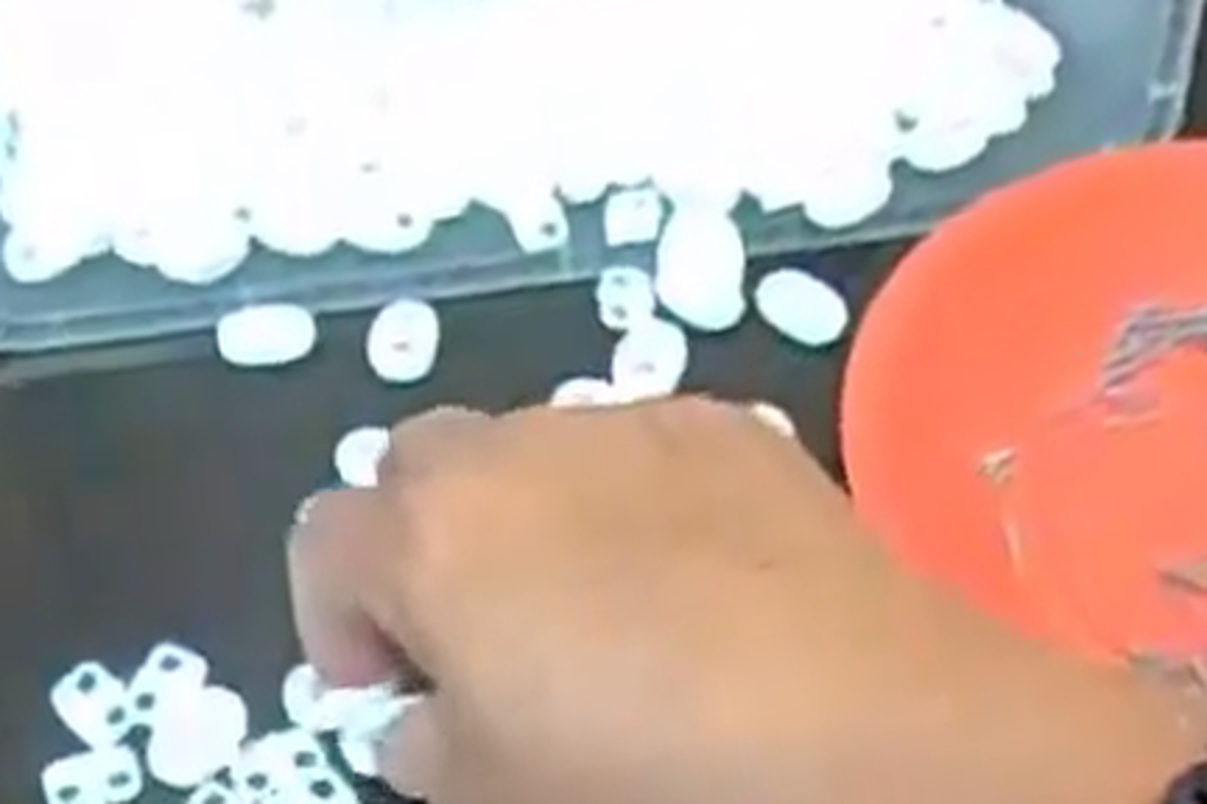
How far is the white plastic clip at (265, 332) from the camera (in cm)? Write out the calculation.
Opposite edges: (214, 339), (317, 331)
Real size: about 2.4 cm
Apparent size = sqrt((317 - 214)^2 + (339 - 331)^2) = 103 px
Focal length: about 2110 px
Depth = focal length * real size / apparent size = 2110 * 2.4 / 103 = 49.2 cm
